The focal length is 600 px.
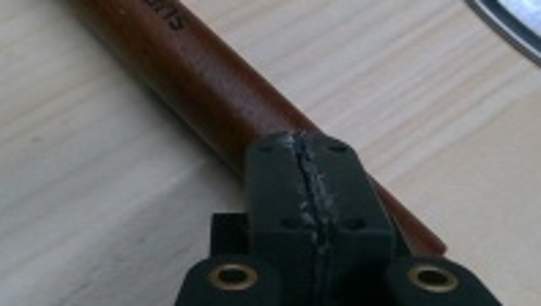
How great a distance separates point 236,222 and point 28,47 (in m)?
0.08

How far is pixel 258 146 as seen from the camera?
0.10m

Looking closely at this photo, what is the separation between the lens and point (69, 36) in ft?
0.46

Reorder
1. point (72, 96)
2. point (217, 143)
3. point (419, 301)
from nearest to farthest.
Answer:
point (419, 301), point (217, 143), point (72, 96)

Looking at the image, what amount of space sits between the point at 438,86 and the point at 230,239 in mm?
82

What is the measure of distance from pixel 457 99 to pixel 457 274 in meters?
0.08

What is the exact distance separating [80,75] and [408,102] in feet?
0.26

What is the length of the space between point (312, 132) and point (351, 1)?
0.210ft

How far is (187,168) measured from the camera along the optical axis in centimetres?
12.9

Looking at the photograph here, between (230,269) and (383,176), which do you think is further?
(383,176)

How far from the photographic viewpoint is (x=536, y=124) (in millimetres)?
148

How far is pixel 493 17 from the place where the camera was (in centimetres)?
16.0

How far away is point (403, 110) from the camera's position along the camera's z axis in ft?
0.47

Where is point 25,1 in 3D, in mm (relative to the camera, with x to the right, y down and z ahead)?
(-61, -38, 144)

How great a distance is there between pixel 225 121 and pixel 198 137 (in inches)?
1.21

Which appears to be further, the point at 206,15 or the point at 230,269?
the point at 206,15

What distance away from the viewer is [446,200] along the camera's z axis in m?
0.13

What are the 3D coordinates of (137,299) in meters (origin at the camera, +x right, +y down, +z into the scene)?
(-0.026, 0.028, 0.113)

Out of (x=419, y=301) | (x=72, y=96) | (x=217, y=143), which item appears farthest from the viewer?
(x=72, y=96)

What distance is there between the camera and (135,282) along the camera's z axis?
11.5cm

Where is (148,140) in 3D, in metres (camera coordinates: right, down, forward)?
(-0.027, -0.003, 0.130)

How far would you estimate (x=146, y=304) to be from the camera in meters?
0.11

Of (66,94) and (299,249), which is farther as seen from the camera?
(66,94)
